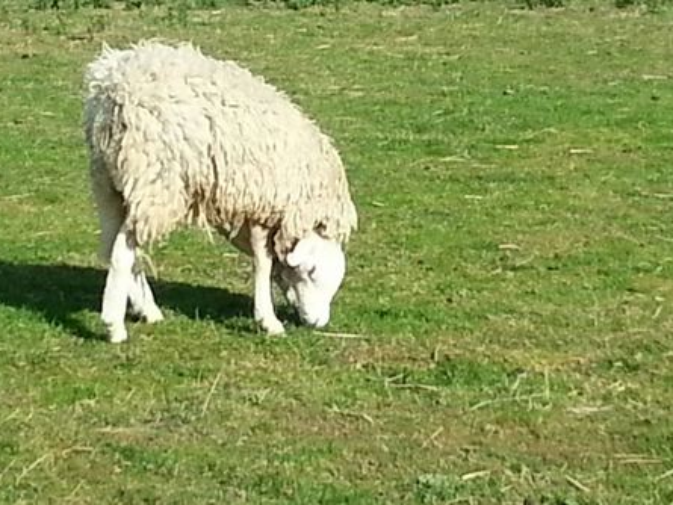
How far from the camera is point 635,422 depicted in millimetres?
7981

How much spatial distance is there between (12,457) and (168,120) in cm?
225

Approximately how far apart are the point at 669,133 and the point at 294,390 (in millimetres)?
6937

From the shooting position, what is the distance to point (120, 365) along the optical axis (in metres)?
8.85

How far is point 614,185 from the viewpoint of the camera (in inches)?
513

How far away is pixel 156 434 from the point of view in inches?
306

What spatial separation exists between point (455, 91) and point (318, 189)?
7.33 meters

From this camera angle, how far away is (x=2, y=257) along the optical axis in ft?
36.5

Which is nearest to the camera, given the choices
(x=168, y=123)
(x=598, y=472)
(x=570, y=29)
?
(x=598, y=472)

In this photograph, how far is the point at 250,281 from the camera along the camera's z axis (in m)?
10.6

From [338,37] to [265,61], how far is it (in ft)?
6.26

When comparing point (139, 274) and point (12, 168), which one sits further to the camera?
point (12, 168)

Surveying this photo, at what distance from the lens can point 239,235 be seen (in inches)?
386

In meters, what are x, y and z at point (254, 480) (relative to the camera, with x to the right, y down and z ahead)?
(-0.30, 0.84, 7.22)

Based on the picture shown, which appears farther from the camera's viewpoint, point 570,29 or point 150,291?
point 570,29

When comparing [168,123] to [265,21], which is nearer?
[168,123]

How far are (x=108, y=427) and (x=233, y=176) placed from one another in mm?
1812

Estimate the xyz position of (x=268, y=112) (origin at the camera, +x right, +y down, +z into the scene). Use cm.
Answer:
(-33, -69, 955)

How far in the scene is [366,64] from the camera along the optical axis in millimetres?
18457

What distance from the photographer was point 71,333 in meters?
9.42

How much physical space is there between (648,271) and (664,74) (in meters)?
7.14

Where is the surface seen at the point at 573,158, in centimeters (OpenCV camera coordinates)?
(171, -68, 1399)

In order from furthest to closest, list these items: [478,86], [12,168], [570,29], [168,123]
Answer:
[570,29]
[478,86]
[12,168]
[168,123]
